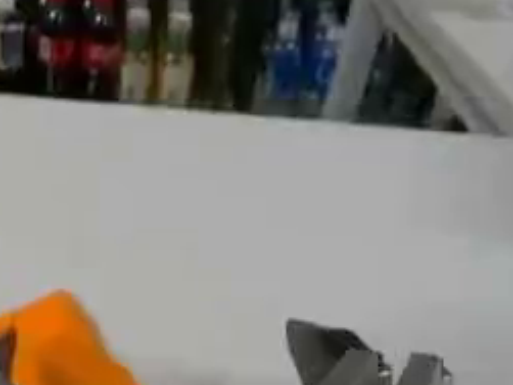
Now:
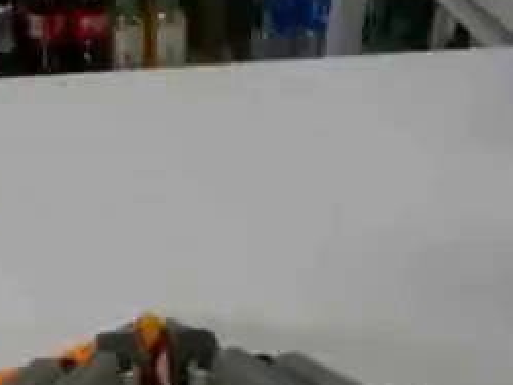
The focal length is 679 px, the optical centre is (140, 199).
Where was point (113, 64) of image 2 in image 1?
[116, 96]
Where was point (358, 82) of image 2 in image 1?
[337, 150]
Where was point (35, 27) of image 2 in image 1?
[44, 49]
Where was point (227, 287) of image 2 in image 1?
[171, 332]
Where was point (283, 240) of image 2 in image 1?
[234, 293]
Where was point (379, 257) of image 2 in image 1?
[325, 323]
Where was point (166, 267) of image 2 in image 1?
[115, 303]
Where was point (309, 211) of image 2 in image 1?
[265, 269]
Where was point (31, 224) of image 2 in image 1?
out of view
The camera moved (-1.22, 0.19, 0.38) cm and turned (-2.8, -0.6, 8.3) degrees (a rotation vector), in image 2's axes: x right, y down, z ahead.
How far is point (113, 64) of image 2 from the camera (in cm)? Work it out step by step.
Same point in image 1: (116, 96)
Lens distortion: small
With the camera's turn undone = (116, 96) rotated by (2.8, 0.6, -8.3) degrees = (106, 66)
Shift in x = 106 - 113 = -7 px, too small to triangulate
Estimated depth ≈ 116.1 cm
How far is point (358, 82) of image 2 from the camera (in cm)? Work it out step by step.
Same point in image 1: (337, 150)
Lens distortion: small
With the camera's turn undone = (337, 150) rotated by (2.8, 0.6, -8.3) degrees = (334, 88)
Shift in x = 334 - 358 = -24 px
Pixels from centre = 334 - 140 = 194 px
Depth = (focal length * move right - pixels from centre * move ahead) / shift = (679 * (-1.22) - 194 * 0.38) / (-24) = (-828.38 - 73.72) / (-24) = -902.1 / (-24) = 37.6 cm
